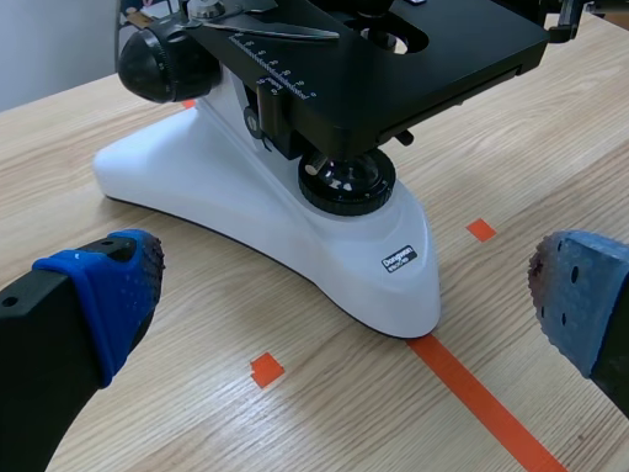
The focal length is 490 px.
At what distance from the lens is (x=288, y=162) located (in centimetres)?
33.8

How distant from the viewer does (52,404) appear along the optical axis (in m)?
0.081

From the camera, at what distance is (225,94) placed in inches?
13.21

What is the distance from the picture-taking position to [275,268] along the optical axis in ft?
1.229

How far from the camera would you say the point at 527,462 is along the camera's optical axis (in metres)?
0.286

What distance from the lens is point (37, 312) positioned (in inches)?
3.03

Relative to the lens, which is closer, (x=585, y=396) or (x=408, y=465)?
(x=408, y=465)

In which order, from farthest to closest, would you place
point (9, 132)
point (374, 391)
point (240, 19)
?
point (9, 132) → point (374, 391) → point (240, 19)

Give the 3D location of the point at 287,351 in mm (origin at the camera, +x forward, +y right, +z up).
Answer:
(329, -19, -79)

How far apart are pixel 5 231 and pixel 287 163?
243 millimetres

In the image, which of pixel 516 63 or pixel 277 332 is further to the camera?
pixel 277 332

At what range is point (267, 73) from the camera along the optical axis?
0.773 feet

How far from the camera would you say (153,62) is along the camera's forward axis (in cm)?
29.9

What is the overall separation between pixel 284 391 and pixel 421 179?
23.6 cm

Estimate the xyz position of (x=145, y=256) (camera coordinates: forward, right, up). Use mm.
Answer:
(106, -37, -5)

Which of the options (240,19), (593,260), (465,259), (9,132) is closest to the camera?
(593,260)

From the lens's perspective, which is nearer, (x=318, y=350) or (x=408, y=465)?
(x=408, y=465)

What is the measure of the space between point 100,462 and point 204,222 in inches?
7.05

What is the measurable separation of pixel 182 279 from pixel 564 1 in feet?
1.063

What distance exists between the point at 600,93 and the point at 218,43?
0.477 m

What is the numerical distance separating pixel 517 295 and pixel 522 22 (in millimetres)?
199

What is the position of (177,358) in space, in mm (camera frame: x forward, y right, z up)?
(323, -93, -83)

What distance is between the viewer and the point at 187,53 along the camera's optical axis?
0.990 feet
